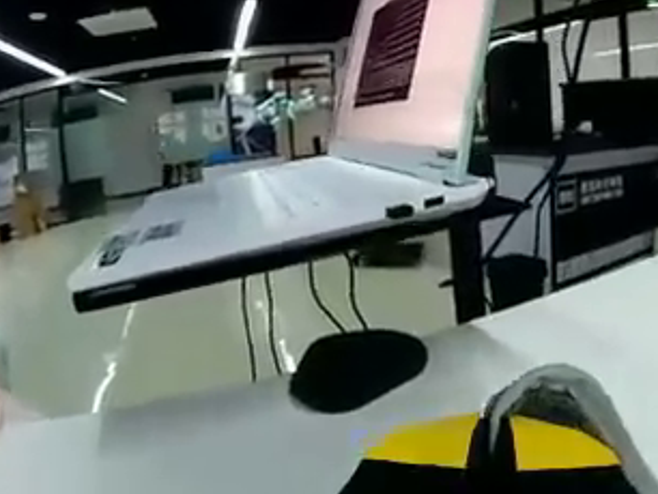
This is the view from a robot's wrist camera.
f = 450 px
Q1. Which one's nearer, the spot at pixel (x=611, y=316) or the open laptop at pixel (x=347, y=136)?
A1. spot at pixel (x=611, y=316)

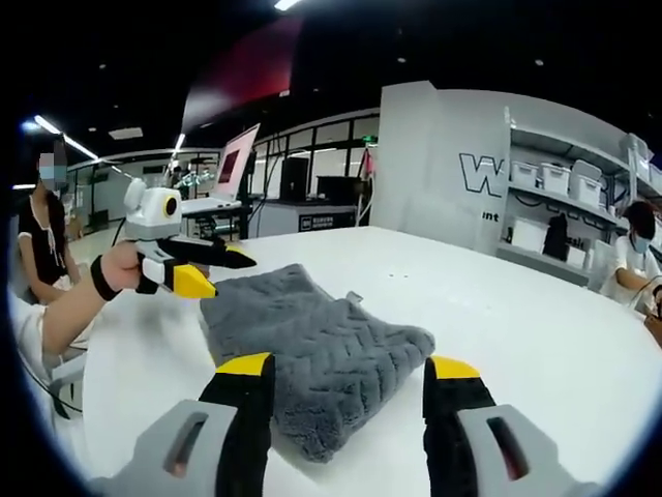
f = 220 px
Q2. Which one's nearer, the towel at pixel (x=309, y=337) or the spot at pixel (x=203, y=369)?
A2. spot at pixel (x=203, y=369)

